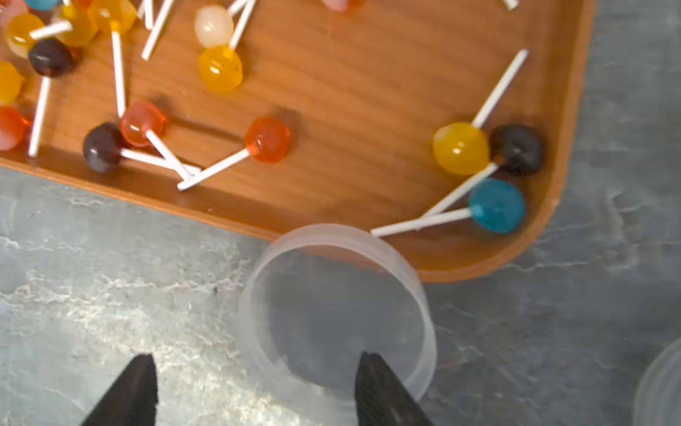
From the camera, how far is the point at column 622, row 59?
13.9 cm
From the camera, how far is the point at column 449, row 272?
12.6 cm
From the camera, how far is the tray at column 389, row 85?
13.4 cm
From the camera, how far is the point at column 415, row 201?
13.6 cm
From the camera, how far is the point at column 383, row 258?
12.3 cm
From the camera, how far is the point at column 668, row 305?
14.2 cm
